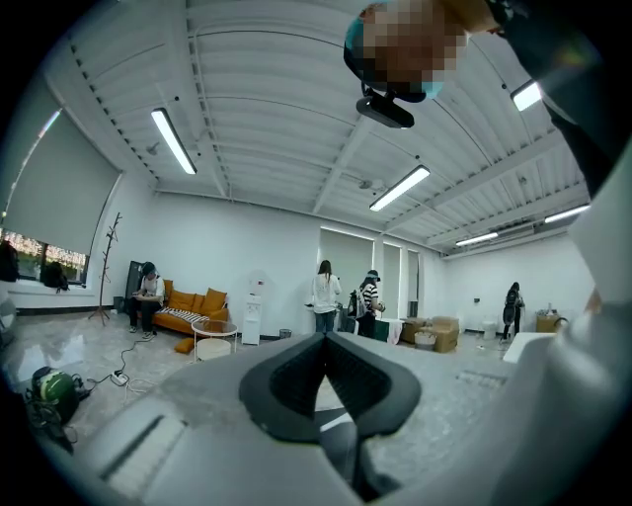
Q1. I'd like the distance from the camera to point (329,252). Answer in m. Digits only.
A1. 3.09

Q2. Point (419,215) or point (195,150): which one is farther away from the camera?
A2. point (419,215)

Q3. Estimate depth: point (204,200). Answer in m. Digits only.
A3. 2.47

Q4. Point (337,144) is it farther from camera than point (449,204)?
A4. No

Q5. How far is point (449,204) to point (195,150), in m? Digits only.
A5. 4.22

